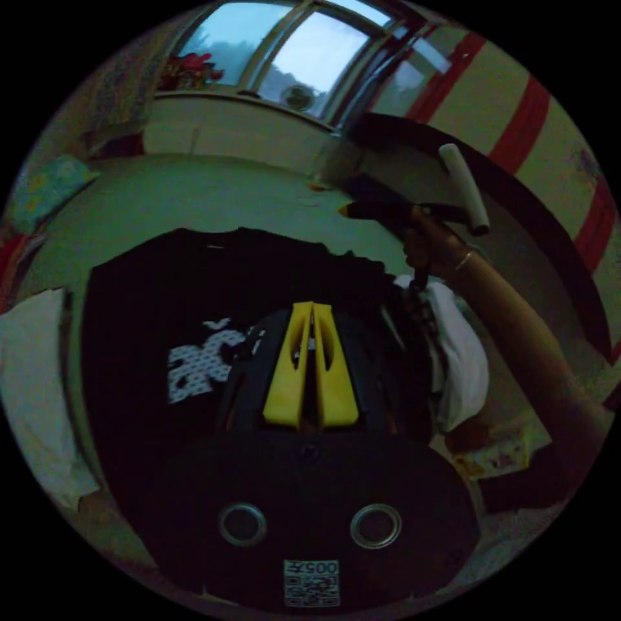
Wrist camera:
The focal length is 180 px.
[INFO] camera range to the surface at (306, 281): 670 millimeters
[INFO] depth order the surface at (373, 160) vs the surface at (301, 253) - farther: The surface at (373, 160)
[INFO] the surface at (159, 322) distance from viewpoint: 366 millimeters
[INFO] the surface at (387, 179) observed depth: 2131 millimeters
[INFO] shallower of the surface at (367, 238) and the surface at (226, 250): The surface at (226, 250)
[INFO] spatial distance the surface at (387, 179) to the surface at (301, 253): 2539 millimeters
